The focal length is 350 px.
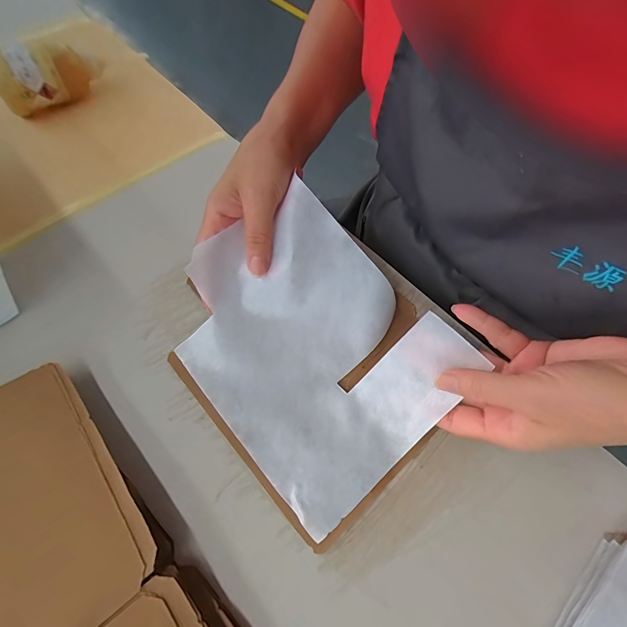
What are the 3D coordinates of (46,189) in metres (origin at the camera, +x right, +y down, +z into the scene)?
(-0.404, -0.188, 0.525)

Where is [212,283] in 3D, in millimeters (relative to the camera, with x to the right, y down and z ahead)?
(-85, -25, 291)

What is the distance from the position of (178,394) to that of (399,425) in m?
0.177

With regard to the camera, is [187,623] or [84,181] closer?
[187,623]

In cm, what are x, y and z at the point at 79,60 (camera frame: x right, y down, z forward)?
(-30.9, -33.4, 45.8)

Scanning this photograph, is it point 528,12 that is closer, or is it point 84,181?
point 528,12

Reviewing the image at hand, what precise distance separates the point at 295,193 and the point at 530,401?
218 mm

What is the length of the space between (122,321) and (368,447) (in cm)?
23.4

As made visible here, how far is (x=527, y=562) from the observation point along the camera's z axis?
23.5 centimetres

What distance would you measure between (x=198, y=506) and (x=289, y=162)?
268 mm

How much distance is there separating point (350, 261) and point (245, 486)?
0.632 feet

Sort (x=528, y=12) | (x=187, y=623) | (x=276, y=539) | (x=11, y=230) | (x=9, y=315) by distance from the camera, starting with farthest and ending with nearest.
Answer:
(x=11, y=230), (x=9, y=315), (x=276, y=539), (x=187, y=623), (x=528, y=12)

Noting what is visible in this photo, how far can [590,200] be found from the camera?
16.9cm

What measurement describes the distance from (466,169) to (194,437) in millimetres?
266

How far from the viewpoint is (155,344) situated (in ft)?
0.985

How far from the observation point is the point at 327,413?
273 mm

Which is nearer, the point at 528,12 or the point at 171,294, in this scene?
the point at 528,12

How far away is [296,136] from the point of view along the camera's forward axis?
295 mm

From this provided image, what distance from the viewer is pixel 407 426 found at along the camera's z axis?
0.862 ft

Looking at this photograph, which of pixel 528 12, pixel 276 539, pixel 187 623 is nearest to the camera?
pixel 528 12

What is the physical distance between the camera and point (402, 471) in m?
0.257

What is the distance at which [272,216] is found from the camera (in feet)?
0.924

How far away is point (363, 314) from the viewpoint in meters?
0.298
